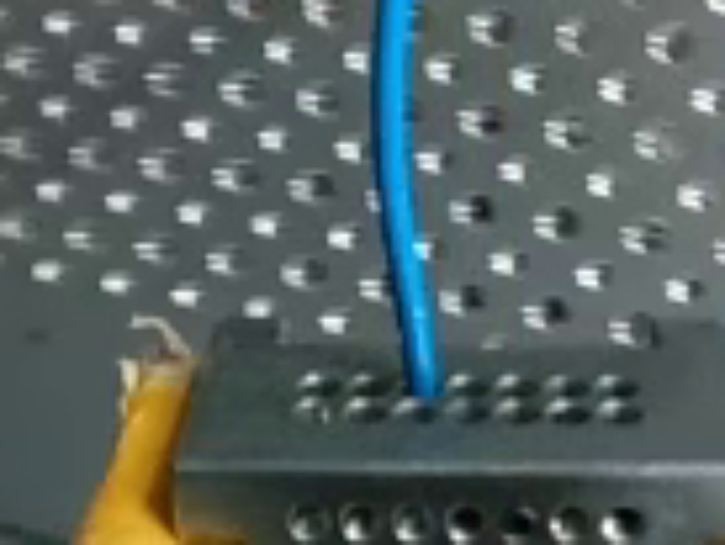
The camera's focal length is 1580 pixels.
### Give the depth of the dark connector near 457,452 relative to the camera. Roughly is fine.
11 cm

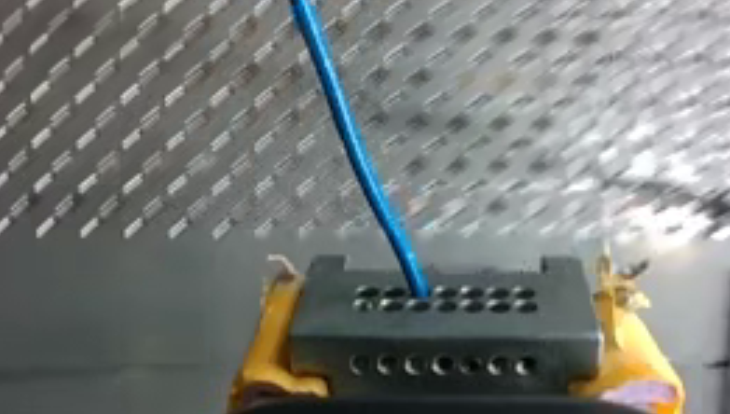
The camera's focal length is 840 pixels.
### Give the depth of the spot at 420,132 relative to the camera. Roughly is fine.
40 cm

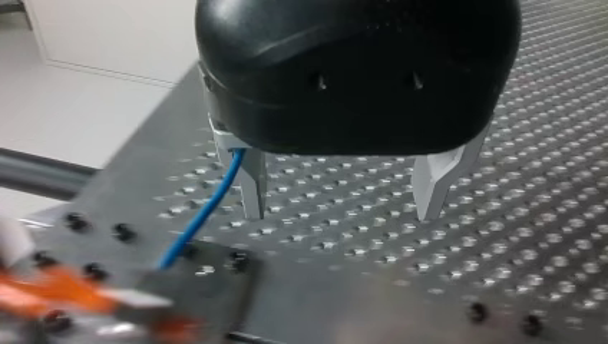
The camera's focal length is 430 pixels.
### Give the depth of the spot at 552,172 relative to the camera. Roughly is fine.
35 cm

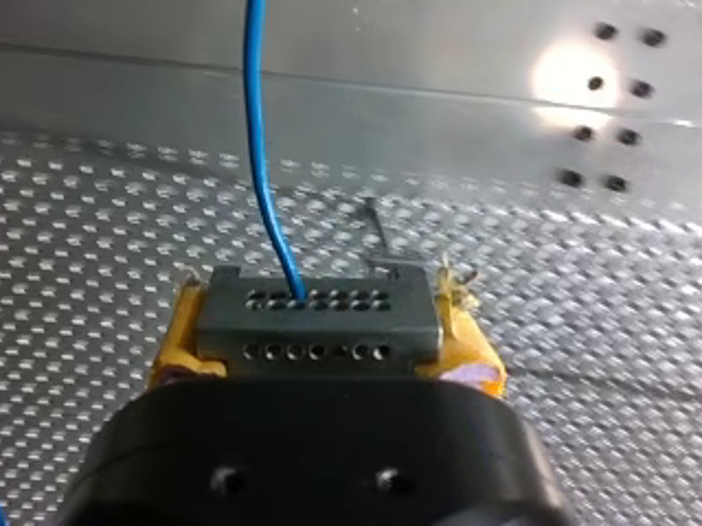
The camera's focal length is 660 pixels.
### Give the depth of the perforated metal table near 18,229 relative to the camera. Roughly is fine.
44 cm

